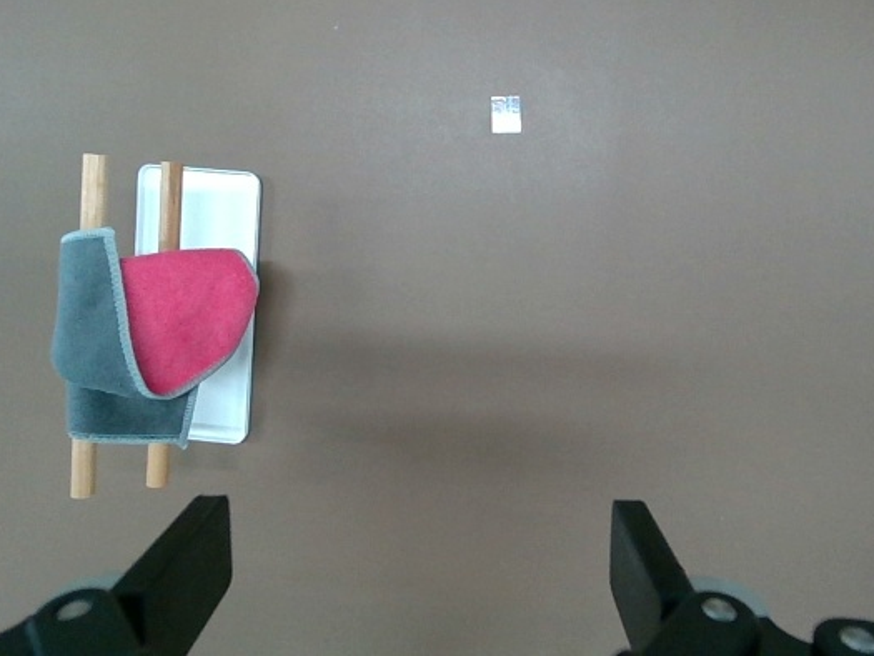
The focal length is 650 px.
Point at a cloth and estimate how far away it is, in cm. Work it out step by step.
Location: (150, 323)
Endpoints: (144, 441), (160, 254)
Apparent span = √((160 - 144)² + (441 - 254)²) = 188 px
Physical span ≈ 13.5 cm
Depth = focal length · physical span / apparent span = 650 · 13.5 / 188 = 46.7 cm
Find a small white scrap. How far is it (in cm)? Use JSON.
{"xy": [505, 115], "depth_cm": 55.2}
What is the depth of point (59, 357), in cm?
43.1
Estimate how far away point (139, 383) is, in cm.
43.1
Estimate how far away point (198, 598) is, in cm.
13.2
